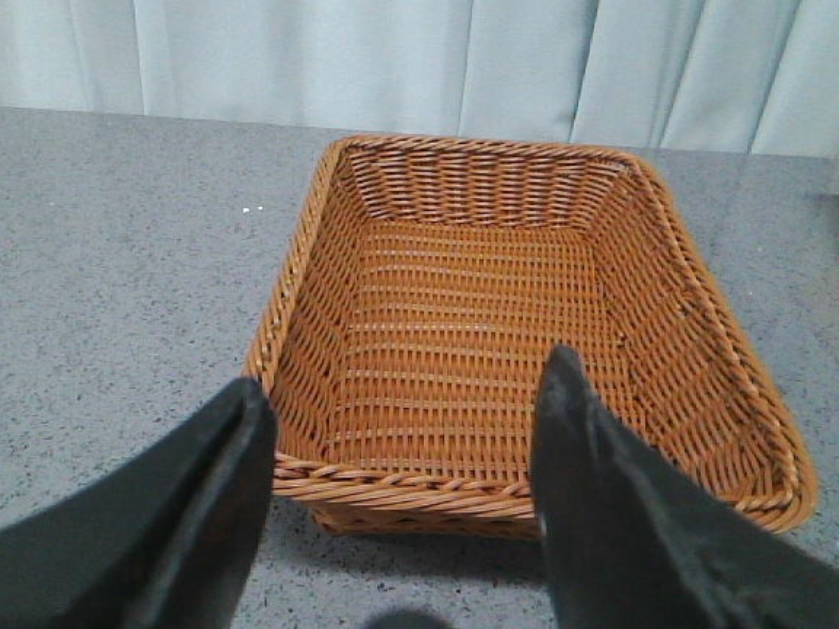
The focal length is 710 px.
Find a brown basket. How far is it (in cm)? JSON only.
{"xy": [447, 258], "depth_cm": 51.2}
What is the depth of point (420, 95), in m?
0.71
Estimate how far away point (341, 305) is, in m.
0.44
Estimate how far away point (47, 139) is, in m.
0.66
